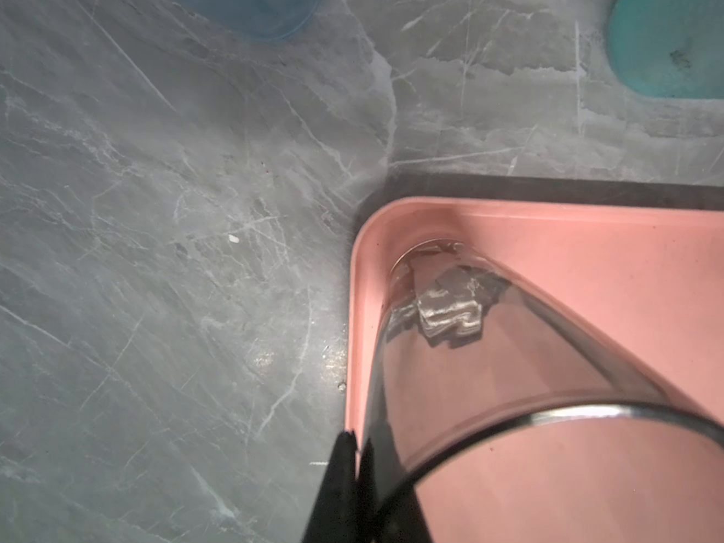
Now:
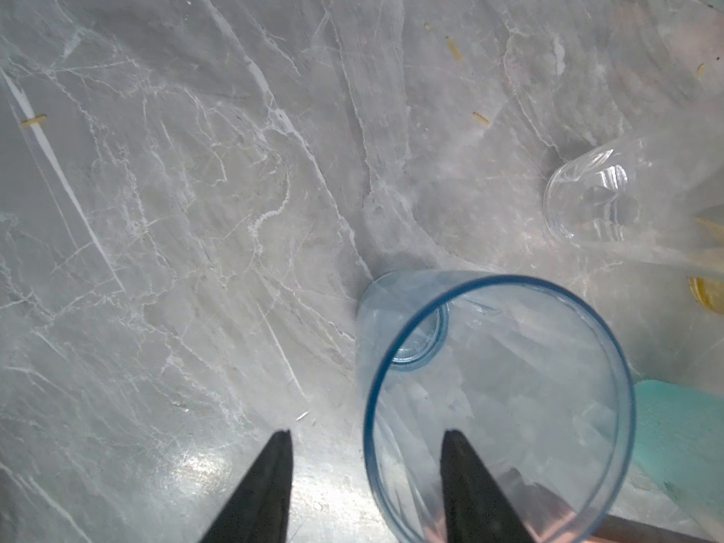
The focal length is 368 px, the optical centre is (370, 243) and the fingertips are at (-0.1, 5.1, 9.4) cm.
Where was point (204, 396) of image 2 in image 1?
[62, 137]
